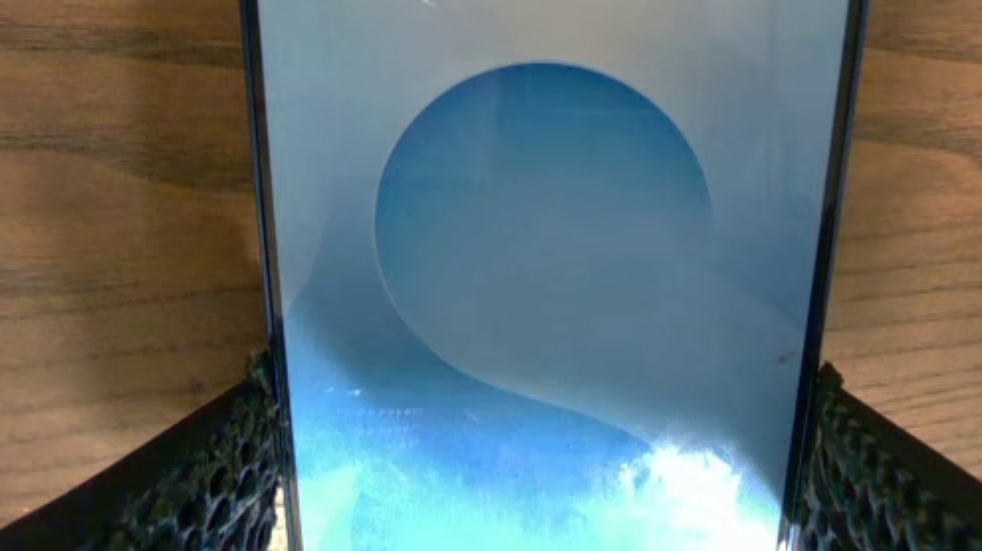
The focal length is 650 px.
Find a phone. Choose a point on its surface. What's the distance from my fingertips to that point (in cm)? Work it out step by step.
Where the fingertips would meet: at (537, 423), depth ≈ 9.5 cm
Phone: at (554, 12), depth ≈ 7.7 cm
Ahead = object depth - fingertip depth = 7.7 - 9.5 = -1.8 cm
Right of the fingertips ≈ 0.2 cm
Down from the fingertips ≈ -5.5 cm
Straight-line distance = √(ahead² + right² + down²) = √((-1.8)² + 0.2² + (-5.5)²) = 5.8 cm
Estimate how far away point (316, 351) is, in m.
0.084
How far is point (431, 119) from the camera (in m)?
0.079
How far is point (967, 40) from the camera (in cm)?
10.5
